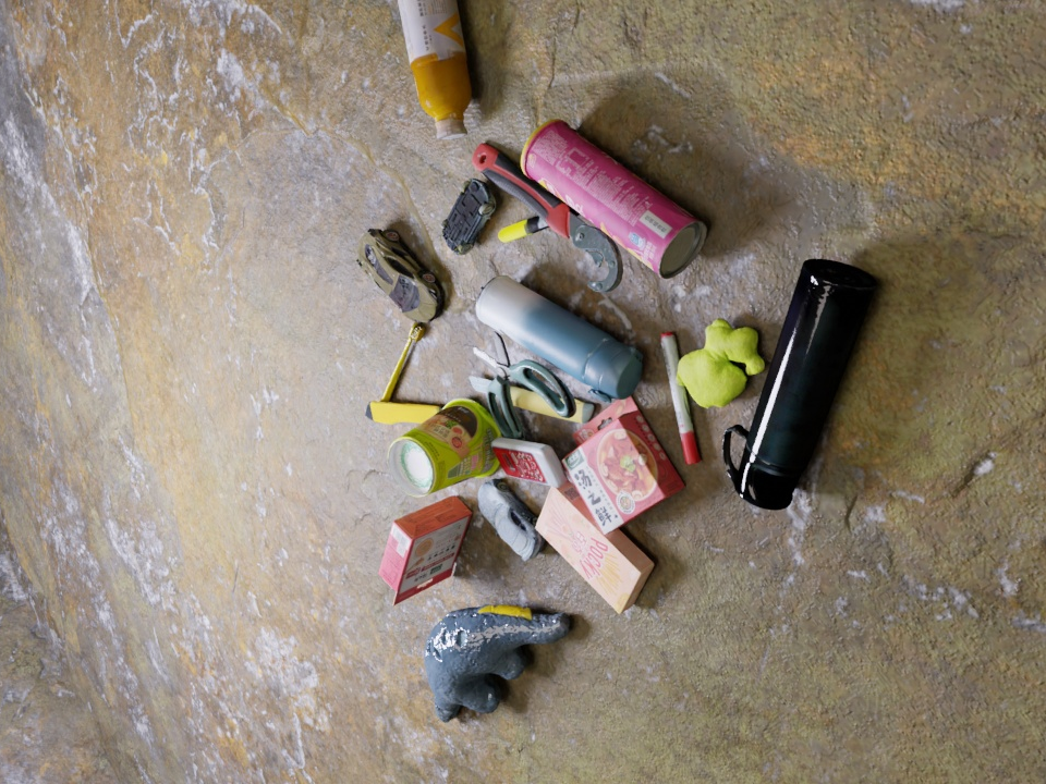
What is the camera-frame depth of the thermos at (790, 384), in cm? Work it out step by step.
Edges: (852, 265), (744, 499)
True size parallel to the image plane: about 24.7 cm
Size in the image = sqrt((852 - 744)^2 + (499 - 265)^2) = 258 px
Focal length: about 1000 px
Depth = focal length * true size / size in the image = 1000 * 24.7 / 258 = 95.7 cm
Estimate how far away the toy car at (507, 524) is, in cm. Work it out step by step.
Edges: (481, 485), (540, 551)
True size parallel to the image plane: about 11.5 cm
Size in the image = sqrt((540 - 481)^2 + (551 - 485)^2) = 89 px
Depth = focal length * true size / size in the image = 1000 * 11.5 / 89 = 129.2 cm
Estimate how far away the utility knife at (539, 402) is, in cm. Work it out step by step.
Edges: (472, 386), (595, 415)
True size parallel to the image plane: about 15.6 cm
Size in the image = sqrt((595 - 472)^2 + (415 - 386)^2) = 126 px
Depth = focal length * true size / size in the image = 1000 * 15.6 / 126 = 123.8 cm
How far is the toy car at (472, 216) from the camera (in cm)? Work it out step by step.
Edges: (488, 183), (450, 248)
True size parallel to the image plane: about 9.3 cm
Size in the image = sqrt((488 - 450)^2 + (248 - 183)^2) = 75 px
Depth = focal length * true size / size in the image = 1000 * 9.3 / 75 = 124.0 cm
